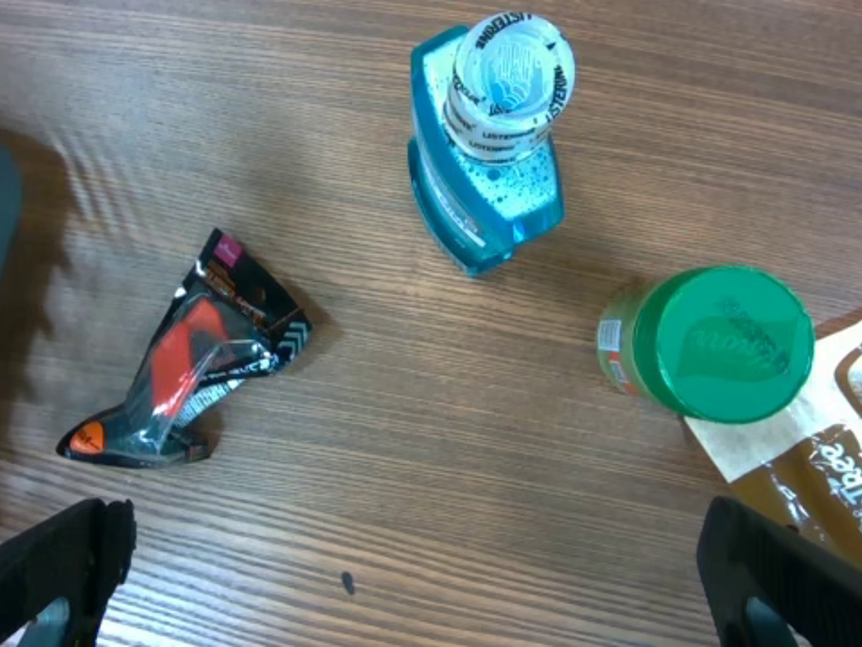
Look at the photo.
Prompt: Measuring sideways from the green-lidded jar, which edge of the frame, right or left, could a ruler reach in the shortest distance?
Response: right

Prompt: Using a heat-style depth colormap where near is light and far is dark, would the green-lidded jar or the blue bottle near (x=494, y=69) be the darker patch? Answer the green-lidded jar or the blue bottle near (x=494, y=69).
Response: the green-lidded jar

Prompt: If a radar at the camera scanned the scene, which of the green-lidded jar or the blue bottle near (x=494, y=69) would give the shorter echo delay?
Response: the blue bottle

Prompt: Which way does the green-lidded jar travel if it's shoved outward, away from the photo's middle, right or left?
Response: right

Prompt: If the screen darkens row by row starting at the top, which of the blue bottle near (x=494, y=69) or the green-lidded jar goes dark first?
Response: the blue bottle

